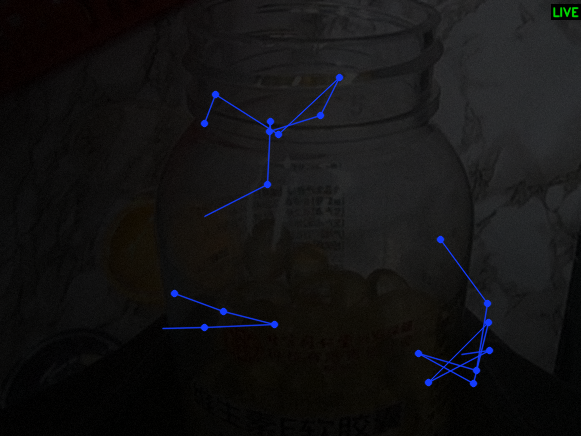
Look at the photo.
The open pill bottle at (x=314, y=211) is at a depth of 9 centimeters.
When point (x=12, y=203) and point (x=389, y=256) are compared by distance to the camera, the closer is point (x=389, y=256).
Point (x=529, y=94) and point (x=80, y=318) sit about 31 centimeters from each other.
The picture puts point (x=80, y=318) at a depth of 38 centimeters.
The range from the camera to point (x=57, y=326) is 38 centimeters.
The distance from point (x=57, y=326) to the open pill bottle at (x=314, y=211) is 33 centimeters.
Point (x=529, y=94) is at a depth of 41 centimeters.
